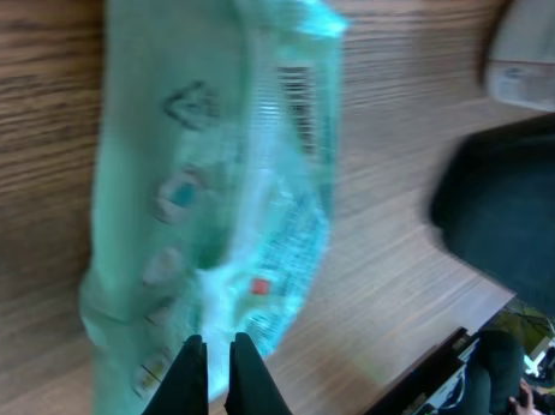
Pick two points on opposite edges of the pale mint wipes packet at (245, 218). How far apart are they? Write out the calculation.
Physical span ≈ 6.9 cm
Edge pixels: (93, 205), (328, 226)
Apparent span = sqrt((328 - 93)^2 + (226 - 205)^2) = 236 px
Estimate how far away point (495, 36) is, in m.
0.190
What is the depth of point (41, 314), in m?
0.111
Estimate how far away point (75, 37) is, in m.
0.084
